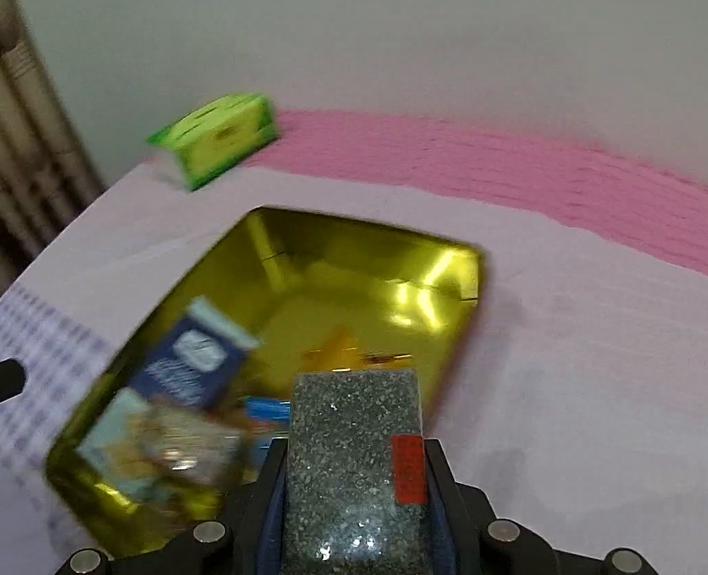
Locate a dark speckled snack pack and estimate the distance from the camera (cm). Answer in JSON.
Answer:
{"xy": [354, 482], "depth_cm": 9.6}

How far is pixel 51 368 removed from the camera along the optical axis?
29.2 centimetres

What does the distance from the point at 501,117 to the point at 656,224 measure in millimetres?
203

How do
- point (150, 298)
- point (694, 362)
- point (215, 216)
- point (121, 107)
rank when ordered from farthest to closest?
point (121, 107) → point (215, 216) → point (150, 298) → point (694, 362)

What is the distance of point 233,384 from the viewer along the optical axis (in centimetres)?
23.2

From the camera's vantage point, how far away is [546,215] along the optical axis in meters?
0.320

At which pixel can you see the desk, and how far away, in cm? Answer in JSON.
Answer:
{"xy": [632, 372], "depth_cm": 21.1}

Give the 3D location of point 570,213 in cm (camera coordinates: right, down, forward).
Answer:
(17.9, -6.7, 31.8)

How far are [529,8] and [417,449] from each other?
41.3cm

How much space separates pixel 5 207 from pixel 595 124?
45.61 inches

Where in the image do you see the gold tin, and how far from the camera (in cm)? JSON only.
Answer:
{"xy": [426, 276], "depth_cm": 27.0}

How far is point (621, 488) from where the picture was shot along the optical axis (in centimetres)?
16.6

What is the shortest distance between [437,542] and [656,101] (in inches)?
17.10

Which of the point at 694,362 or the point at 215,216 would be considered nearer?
the point at 694,362

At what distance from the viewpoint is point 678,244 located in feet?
0.901

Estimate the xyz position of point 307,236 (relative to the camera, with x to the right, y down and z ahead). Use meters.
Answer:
(-0.033, -0.037, 0.300)

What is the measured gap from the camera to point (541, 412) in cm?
20.7

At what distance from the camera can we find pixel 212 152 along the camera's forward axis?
0.442 meters

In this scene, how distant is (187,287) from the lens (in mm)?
261

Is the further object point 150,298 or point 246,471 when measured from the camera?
point 150,298
